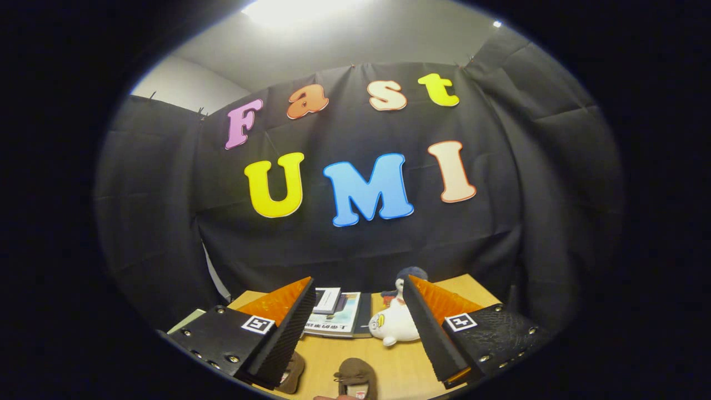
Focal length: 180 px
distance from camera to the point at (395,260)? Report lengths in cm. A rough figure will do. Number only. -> 75
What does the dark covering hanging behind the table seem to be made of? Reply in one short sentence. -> It seems to be made of fabric.
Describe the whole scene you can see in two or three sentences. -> Through a round fisheye view, I see colourful letters spelling 'Fast UMI' on a dark backdrop. Below it is a light wooden table with soft toys, a book or magazine and some brown items. Two gripper fingers with orange parts and black-and-white square markers reach in from the left and right.
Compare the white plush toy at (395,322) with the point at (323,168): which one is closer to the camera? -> white plush toy at (395,322)
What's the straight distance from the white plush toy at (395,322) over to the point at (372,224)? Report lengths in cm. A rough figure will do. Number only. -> 46
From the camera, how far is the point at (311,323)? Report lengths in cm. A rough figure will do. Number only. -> 45
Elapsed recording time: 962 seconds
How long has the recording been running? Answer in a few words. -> 962 seconds
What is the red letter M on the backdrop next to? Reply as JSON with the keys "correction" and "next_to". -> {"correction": "The letter M is blue, not red.", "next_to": ["U", "I"]}
